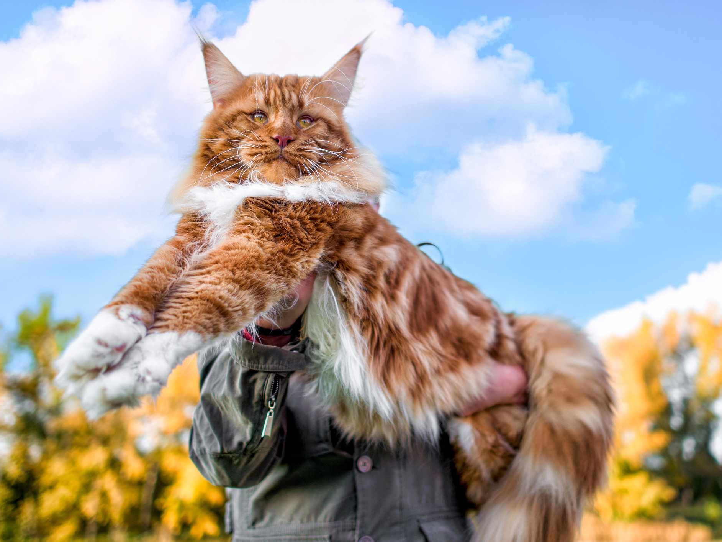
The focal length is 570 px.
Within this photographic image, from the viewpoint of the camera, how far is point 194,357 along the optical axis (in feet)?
5.90

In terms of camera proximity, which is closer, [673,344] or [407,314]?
[407,314]

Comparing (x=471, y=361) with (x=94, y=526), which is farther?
(x=94, y=526)

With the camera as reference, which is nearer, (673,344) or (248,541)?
(248,541)

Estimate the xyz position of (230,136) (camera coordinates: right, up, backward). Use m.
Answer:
(-0.46, 0.47, -1.97)

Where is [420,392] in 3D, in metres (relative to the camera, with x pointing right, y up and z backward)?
(0.19, -0.40, -1.87)

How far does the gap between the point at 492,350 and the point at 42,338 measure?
6.82 meters

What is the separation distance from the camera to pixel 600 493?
76.7 inches

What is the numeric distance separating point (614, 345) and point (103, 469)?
806cm

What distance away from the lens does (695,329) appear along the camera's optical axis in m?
10.3

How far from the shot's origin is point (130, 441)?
708 centimetres

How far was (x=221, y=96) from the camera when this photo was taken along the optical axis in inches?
83.4

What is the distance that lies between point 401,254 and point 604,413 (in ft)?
2.92

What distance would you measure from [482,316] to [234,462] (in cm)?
103

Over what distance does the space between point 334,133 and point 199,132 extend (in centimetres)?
50

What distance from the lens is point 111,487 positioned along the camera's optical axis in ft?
22.9

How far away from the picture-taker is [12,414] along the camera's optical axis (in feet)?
22.5

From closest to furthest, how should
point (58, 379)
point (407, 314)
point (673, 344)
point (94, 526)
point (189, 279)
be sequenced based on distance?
point (58, 379) < point (189, 279) < point (407, 314) < point (94, 526) < point (673, 344)

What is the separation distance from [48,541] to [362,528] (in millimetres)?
7032

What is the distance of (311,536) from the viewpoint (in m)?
1.63

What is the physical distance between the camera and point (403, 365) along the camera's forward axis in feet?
6.09

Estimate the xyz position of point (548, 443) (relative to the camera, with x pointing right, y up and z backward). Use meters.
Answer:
(0.60, -0.56, -1.85)

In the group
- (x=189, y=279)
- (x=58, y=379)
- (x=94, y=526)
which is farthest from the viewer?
(x=94, y=526)
